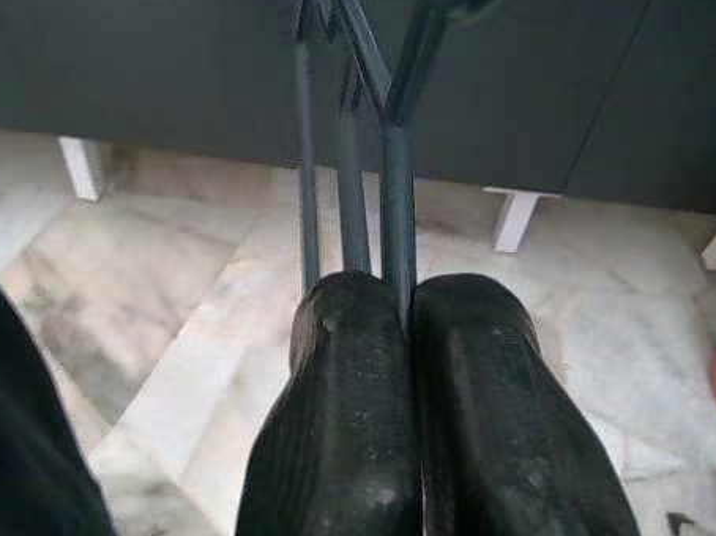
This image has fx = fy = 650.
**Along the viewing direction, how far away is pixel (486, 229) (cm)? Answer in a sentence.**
From the viewpoint of this photo, pixel (486, 229) is 113.9cm away.

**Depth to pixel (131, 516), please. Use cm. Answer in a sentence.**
Seen from the camera, pixel (131, 516) lies at a depth of 80.5cm.

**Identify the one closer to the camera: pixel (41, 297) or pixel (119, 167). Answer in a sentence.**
Pixel (41, 297) and pixel (119, 167) differ in depth, and the closer of them is pixel (41, 297).

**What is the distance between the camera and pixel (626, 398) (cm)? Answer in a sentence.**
The range from the camera to pixel (626, 398) is 95.7cm.

